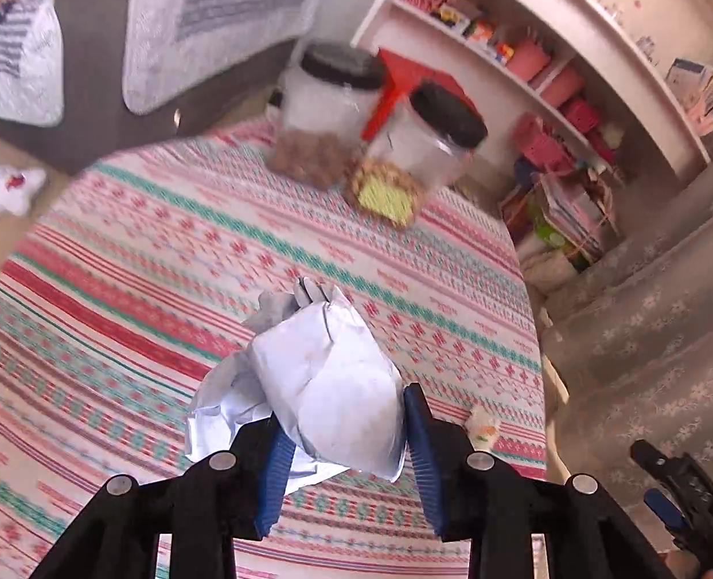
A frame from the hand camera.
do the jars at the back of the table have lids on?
Yes, both jars have black lids on.
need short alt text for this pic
Gripper holding crumpled paper over a patterned tablecloth
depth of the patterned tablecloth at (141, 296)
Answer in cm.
25.2 centimetres.
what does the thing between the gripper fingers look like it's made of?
Crumpled white paper
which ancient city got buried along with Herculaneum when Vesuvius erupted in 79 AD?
Pompeii was buried in that eruption.
